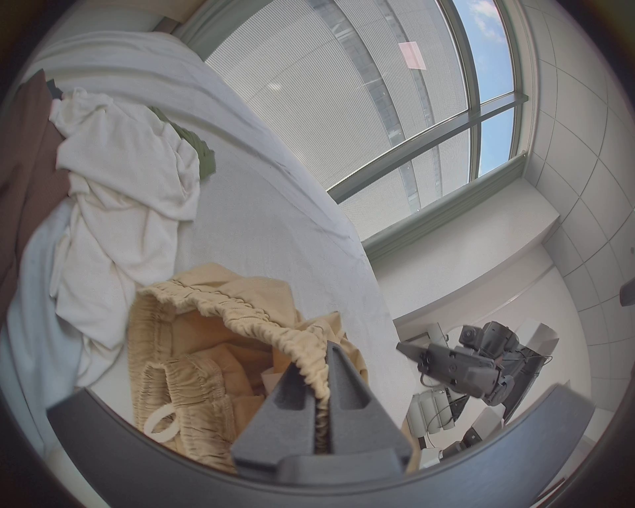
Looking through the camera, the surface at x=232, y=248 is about 24cm away.
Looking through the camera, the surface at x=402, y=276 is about 191cm away.
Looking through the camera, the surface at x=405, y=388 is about 61cm away.
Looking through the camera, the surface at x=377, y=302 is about 89cm away.
